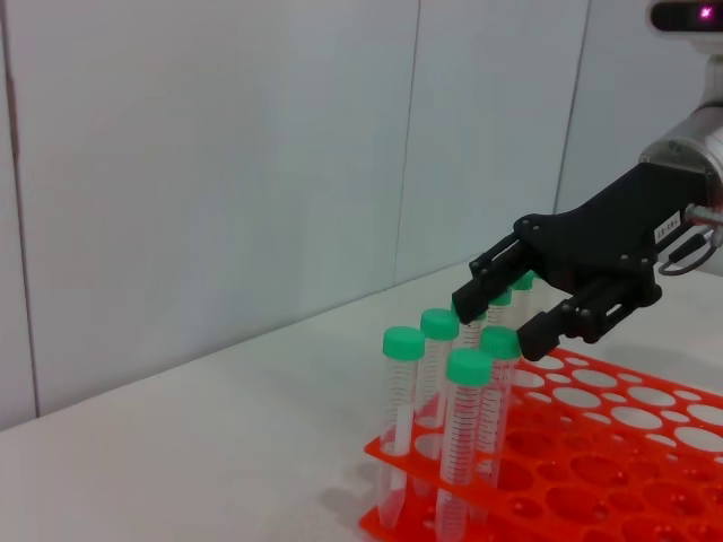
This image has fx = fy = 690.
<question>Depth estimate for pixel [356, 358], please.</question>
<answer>57.8 cm</answer>
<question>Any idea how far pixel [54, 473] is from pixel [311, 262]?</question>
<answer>29.4 cm</answer>
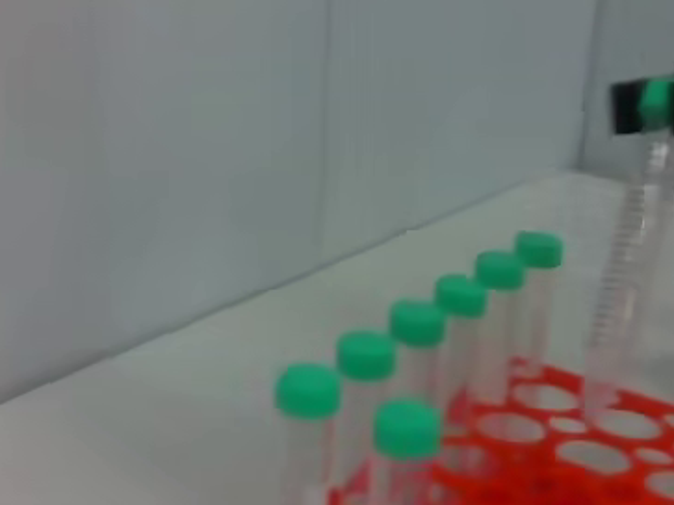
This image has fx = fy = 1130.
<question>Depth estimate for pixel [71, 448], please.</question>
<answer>53.2 cm</answer>
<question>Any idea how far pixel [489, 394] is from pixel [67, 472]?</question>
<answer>19.4 cm</answer>
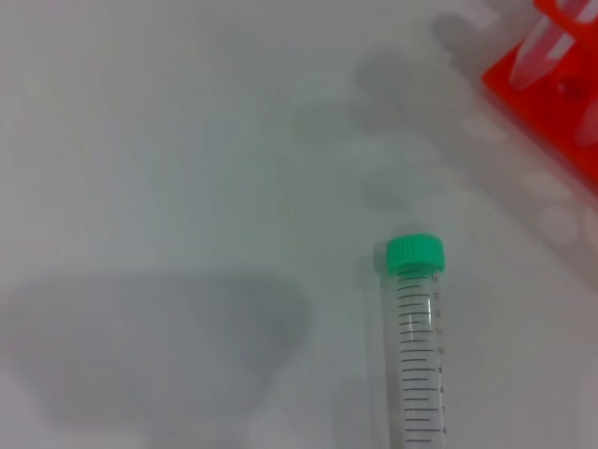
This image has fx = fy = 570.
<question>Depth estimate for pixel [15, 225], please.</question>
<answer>20.5 cm</answer>
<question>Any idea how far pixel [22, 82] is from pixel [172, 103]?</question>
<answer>5.8 cm</answer>
